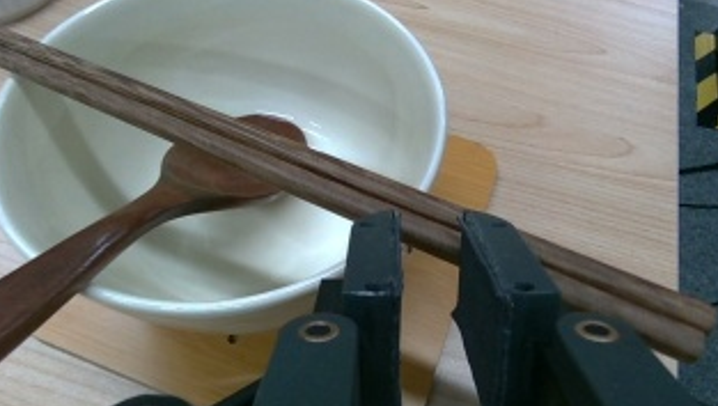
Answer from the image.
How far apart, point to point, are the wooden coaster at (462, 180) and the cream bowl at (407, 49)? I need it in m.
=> 0.071 m
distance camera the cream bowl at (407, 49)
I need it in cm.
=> 15.5 cm
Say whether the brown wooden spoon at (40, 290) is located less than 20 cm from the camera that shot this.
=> yes
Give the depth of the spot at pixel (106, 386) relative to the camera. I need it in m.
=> 0.165 m
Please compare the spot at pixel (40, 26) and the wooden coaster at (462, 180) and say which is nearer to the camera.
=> the wooden coaster at (462, 180)
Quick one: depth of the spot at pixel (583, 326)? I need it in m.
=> 0.069 m
